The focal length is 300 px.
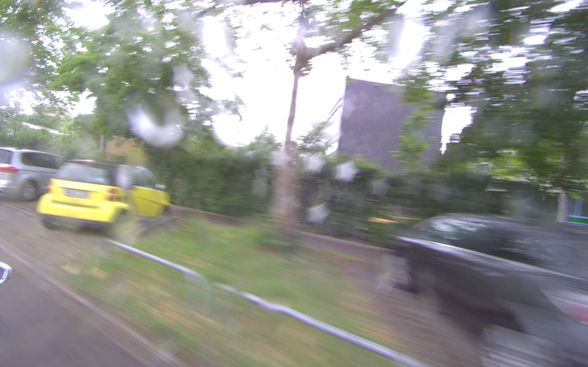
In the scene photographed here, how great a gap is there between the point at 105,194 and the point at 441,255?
6096mm

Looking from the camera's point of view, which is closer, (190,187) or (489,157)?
(489,157)

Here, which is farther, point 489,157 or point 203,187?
point 203,187

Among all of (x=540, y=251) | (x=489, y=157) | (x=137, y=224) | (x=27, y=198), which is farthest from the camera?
(x=27, y=198)

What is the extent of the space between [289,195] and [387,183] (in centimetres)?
402

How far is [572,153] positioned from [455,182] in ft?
9.68

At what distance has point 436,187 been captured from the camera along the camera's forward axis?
7802 millimetres

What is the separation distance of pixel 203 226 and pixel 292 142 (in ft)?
12.6

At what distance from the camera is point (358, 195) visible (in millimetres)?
9071

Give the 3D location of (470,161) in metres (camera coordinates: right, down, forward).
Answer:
(4.29, -0.71, 7.41)

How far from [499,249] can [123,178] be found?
6.64m

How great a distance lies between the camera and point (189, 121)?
14.9 m

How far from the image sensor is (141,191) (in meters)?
7.00

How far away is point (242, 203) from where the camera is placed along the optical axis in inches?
441

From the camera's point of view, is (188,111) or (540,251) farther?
(188,111)

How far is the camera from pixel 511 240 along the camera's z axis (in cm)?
293

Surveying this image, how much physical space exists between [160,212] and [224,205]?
368 centimetres

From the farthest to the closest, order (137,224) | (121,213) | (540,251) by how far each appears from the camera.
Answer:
(137,224), (121,213), (540,251)

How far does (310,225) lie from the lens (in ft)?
32.4

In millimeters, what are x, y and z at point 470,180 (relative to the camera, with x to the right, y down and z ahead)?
(4296, -256, 7419)

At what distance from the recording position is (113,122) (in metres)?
14.7

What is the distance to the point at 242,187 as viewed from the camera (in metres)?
11.2

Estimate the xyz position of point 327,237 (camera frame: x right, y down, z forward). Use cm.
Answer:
(99, 133, 914)
